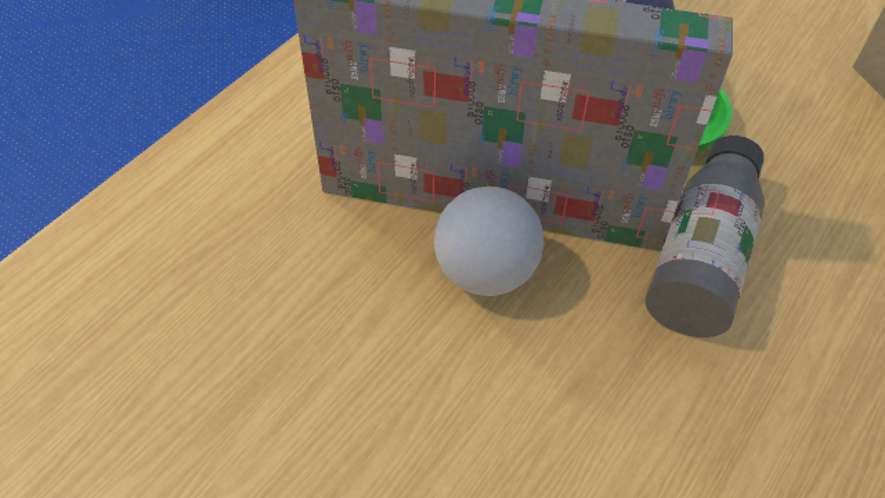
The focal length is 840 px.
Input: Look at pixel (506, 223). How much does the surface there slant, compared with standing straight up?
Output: about 67 degrees
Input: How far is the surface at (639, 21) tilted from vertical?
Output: about 90 degrees
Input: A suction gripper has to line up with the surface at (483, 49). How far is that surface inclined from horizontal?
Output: about 90 degrees
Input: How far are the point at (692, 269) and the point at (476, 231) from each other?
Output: about 11 centimeters
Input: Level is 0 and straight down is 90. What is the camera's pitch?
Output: about 53 degrees
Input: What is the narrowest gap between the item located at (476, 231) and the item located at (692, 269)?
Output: about 6 centimeters
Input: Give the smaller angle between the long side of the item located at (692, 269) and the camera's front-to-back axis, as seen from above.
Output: about 23 degrees
